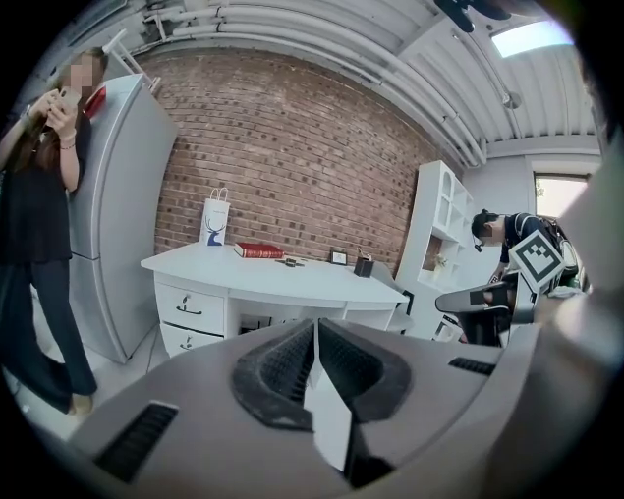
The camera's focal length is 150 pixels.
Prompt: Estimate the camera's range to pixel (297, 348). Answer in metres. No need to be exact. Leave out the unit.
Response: 0.08

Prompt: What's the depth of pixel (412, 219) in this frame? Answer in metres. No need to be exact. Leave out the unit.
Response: 1.27

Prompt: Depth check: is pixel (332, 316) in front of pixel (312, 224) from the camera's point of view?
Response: yes

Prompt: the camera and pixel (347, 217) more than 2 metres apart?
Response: no

